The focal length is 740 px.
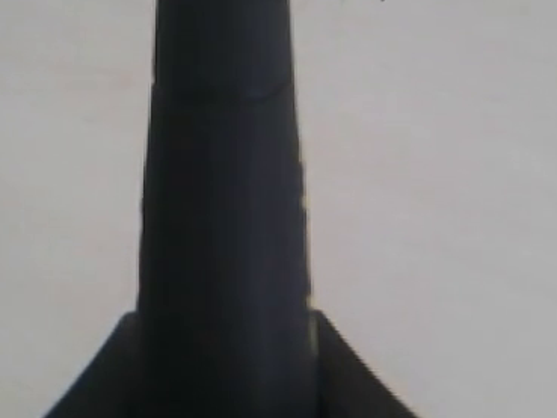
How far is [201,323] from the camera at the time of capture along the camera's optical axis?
0.260 ft

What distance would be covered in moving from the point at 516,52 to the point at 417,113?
0.043 m

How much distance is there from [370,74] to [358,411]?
7.71 inches

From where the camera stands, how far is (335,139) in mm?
264

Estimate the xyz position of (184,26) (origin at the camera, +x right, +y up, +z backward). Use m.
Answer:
(-0.011, 0.022, -0.089)

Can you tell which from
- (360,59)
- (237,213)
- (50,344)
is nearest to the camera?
(237,213)

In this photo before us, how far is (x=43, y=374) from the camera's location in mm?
247

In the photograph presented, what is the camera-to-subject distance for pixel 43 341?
0.815 feet

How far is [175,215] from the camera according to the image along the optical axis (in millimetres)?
83

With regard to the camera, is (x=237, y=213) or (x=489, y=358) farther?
(x=489, y=358)

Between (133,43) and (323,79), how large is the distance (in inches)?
2.79

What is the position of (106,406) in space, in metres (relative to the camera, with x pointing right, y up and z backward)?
(-0.020, -0.023, -0.087)

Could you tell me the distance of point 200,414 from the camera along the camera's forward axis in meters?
0.078

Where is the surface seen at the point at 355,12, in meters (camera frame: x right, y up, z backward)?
(0.028, 0.072, -0.272)

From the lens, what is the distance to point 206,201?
83mm

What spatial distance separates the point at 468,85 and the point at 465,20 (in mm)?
25

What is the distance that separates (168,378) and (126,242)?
0.181m

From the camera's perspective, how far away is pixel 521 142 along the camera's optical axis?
0.875 ft

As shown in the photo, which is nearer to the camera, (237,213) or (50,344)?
(237,213)

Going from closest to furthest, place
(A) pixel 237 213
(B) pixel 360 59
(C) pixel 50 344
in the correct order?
(A) pixel 237 213 → (C) pixel 50 344 → (B) pixel 360 59

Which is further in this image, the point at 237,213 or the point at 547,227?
the point at 547,227

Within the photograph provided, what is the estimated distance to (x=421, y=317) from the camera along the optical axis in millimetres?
255

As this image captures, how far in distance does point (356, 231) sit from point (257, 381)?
18.2 centimetres
